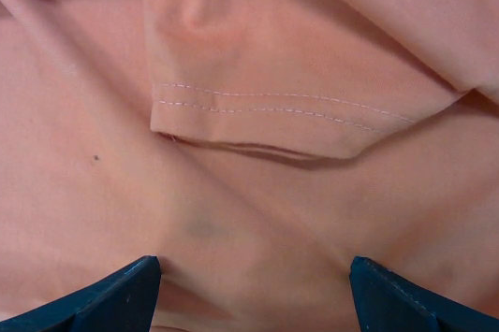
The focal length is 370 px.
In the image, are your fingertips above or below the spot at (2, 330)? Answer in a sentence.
In the image, the fingertips are above the spot at (2, 330).
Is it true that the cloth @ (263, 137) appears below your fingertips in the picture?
No.
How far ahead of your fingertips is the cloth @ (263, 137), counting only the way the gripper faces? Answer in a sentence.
The forward distance from the fingertips along the gripper's pointing direction to the cloth @ (263, 137) is 1 in.
